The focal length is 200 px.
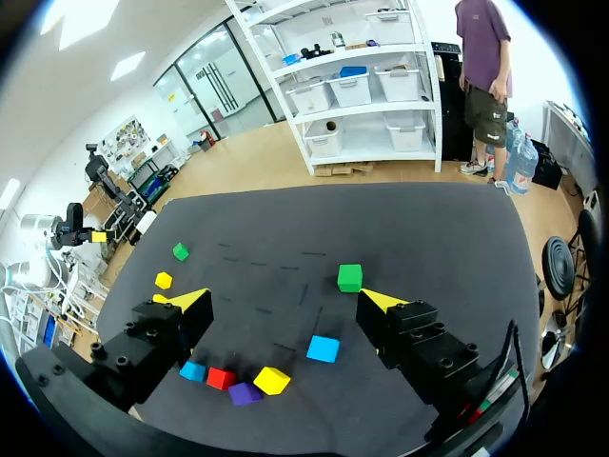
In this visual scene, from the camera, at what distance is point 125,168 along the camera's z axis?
247.8 cm

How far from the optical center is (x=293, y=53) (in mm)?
1292

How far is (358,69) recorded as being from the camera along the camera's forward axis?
1.076m

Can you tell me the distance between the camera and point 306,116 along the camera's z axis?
132.9 cm

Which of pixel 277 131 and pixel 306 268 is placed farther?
pixel 277 131

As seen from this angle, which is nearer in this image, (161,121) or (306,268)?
(306,268)

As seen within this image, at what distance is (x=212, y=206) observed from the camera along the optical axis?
0.591 m

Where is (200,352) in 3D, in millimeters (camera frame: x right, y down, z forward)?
(-163, 234, 276)

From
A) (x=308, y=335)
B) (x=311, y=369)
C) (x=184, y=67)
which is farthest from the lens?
(x=184, y=67)

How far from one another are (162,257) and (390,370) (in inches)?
24.67

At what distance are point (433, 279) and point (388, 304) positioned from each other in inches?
8.54

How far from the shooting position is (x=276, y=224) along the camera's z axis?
16.75 inches

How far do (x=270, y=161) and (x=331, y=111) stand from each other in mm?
1132

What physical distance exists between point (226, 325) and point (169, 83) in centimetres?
442.7

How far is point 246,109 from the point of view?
3132mm

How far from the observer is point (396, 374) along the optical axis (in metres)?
0.165

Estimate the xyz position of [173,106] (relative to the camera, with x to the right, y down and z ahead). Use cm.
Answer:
(-245.8, -241.2, 314.4)

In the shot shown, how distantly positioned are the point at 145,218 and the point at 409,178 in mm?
2654

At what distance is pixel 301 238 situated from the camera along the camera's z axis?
0.374m

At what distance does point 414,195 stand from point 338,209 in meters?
0.156

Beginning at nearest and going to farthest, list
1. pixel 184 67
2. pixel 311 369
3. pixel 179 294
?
pixel 311 369
pixel 179 294
pixel 184 67

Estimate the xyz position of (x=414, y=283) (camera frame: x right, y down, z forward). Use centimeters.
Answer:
(17.2, 8.6, 23.5)

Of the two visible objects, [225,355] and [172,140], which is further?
[172,140]
